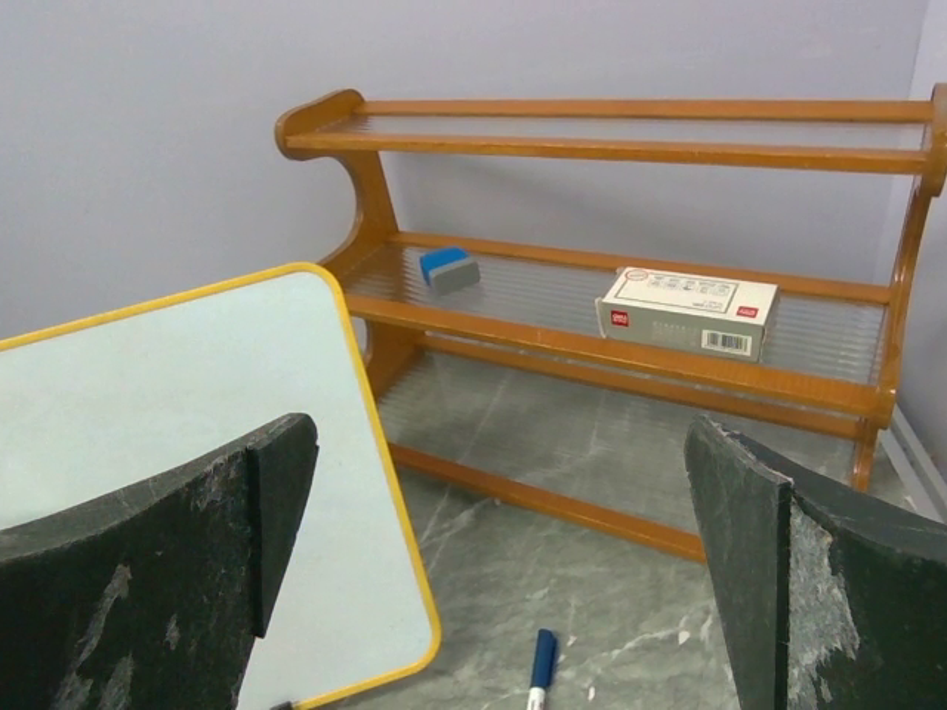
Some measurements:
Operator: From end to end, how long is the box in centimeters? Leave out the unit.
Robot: 11.1
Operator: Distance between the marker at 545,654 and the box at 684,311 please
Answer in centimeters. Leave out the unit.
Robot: 25.3
